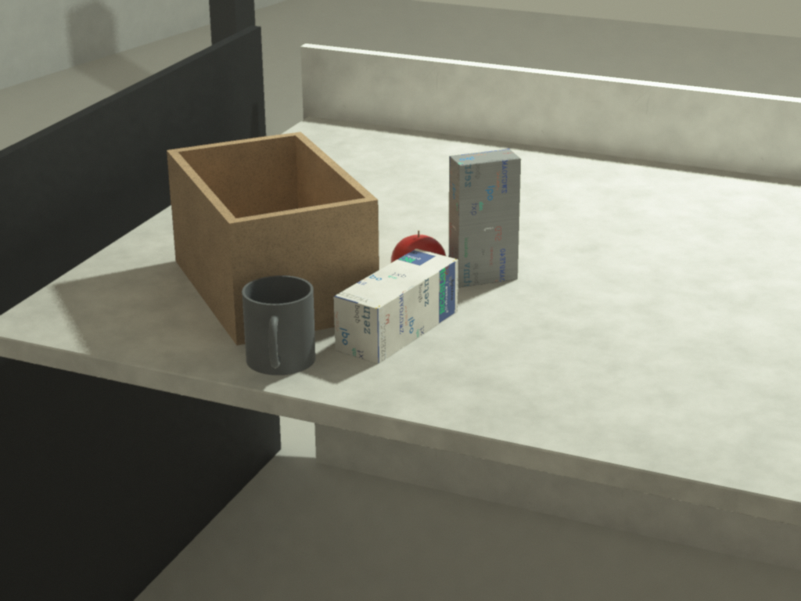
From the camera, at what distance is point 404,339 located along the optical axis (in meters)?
1.918

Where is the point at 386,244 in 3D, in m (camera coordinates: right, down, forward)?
(-0.020, -0.083, 2.231)

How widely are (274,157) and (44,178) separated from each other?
0.357 metres

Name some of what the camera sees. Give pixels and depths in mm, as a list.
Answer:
- mug [279, 325]: 1827 mm

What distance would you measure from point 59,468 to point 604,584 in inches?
39.47

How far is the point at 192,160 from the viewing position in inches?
83.38

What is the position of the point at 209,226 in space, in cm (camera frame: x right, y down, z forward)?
(-25.0, -9.7, 195.7)

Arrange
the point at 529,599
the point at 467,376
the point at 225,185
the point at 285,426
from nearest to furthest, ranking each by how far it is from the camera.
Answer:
the point at 467,376 → the point at 225,185 → the point at 529,599 → the point at 285,426

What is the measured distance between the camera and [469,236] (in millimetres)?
2060

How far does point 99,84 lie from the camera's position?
18.321 ft

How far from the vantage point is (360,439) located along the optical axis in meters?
3.044

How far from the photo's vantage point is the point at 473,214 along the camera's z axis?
2048 mm

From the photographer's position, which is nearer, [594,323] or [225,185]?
[594,323]

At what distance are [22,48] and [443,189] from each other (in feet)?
11.633

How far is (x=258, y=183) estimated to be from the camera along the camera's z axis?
217.2cm

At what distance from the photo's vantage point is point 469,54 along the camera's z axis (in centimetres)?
591.1

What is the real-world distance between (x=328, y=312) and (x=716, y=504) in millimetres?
591

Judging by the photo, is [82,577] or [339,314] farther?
[82,577]
